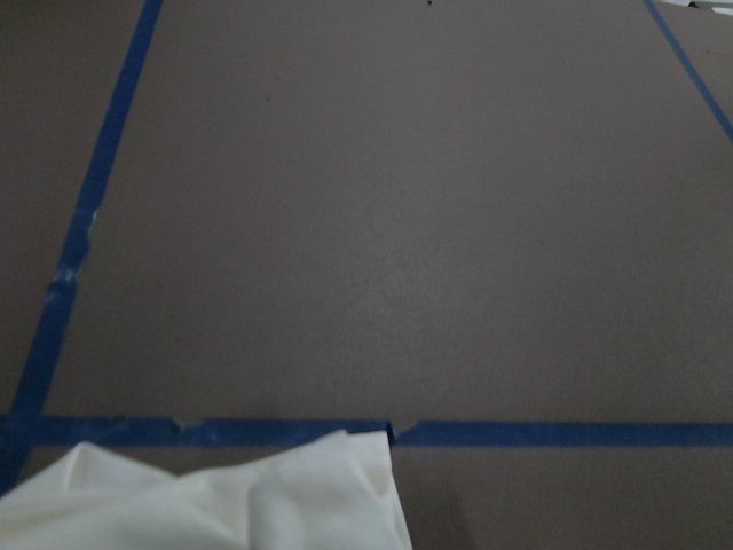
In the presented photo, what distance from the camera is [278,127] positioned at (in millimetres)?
287

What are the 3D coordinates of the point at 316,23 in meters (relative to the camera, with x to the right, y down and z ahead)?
(-0.034, -0.167, 0.354)

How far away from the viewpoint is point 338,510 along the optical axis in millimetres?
175

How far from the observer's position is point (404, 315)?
23.2cm

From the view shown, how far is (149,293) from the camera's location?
0.702ft

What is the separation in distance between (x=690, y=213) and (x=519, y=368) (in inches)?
6.76

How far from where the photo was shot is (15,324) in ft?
0.641

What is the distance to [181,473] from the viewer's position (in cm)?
17.7

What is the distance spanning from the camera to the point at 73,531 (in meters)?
0.155

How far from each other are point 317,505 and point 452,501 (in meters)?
0.050

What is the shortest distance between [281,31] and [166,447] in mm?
268

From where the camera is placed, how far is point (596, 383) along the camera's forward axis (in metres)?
0.232

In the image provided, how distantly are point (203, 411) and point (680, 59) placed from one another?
45.6cm

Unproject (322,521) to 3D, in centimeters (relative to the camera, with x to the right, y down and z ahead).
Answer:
(-1.5, 8.1, 17.2)

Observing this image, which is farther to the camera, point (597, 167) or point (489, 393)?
point (597, 167)

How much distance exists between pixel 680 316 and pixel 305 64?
0.830ft

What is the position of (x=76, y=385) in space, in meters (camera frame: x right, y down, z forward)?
(-0.103, 0.040, 0.187)

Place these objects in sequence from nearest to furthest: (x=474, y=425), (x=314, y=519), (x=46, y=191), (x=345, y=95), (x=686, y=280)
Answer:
(x=314, y=519)
(x=474, y=425)
(x=46, y=191)
(x=686, y=280)
(x=345, y=95)

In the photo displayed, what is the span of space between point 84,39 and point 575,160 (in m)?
0.294

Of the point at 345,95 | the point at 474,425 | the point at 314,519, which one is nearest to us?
the point at 314,519

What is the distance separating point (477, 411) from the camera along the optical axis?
0.696 ft

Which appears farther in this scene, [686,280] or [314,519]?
[686,280]

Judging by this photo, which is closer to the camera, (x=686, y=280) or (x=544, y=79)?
(x=686, y=280)
